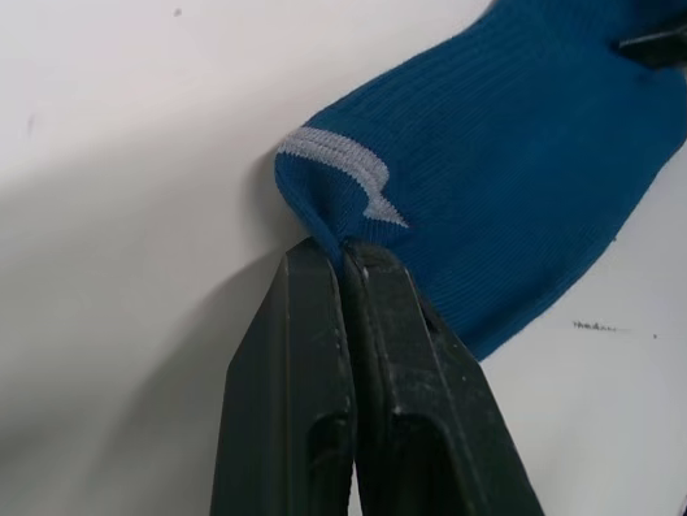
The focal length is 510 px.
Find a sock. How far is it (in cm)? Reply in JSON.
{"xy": [495, 159], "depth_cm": 12.3}
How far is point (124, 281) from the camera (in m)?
0.09
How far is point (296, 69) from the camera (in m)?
0.12
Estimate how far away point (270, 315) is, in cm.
7.1
